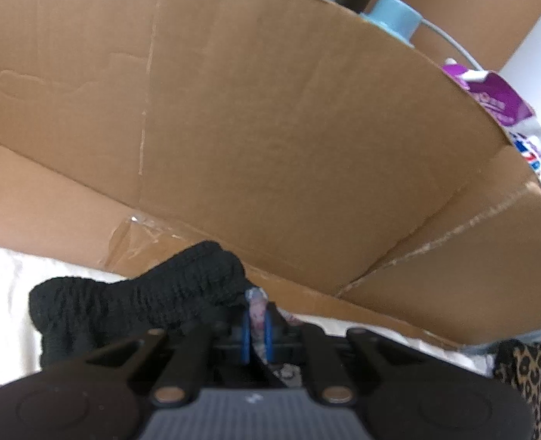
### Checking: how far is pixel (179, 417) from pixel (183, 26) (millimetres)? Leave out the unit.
177

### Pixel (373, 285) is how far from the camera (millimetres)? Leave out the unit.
237

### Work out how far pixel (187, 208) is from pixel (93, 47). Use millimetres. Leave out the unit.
159

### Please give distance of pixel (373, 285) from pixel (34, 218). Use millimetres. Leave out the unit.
330

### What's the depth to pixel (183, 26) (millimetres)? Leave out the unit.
130

